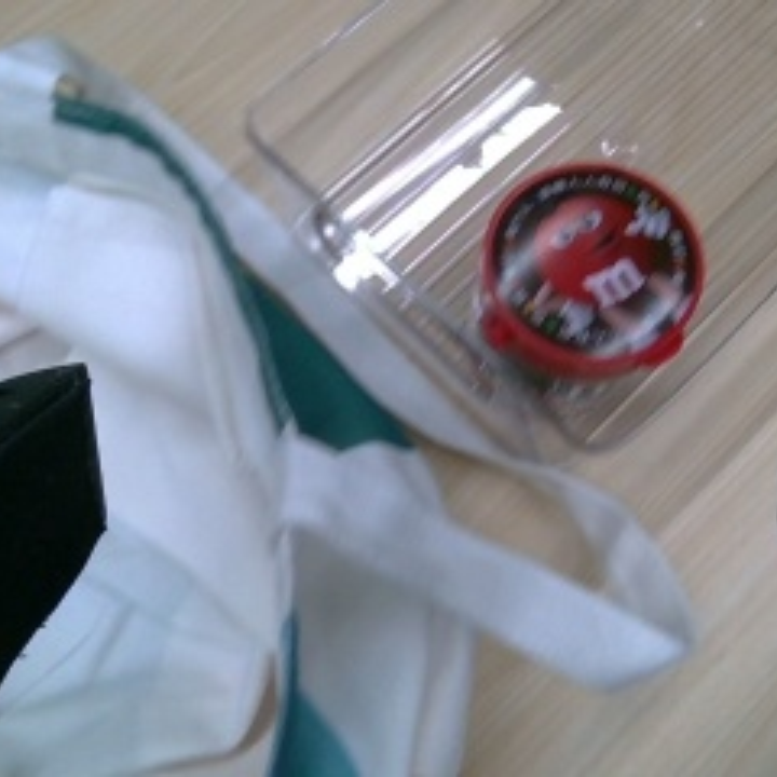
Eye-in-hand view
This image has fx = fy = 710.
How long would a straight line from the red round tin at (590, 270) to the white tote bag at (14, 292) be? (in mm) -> 200 millimeters
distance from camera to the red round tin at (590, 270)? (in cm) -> 21.5 centimeters
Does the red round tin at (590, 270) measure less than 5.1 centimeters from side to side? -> no
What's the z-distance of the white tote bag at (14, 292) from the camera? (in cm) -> 25.2 centimeters
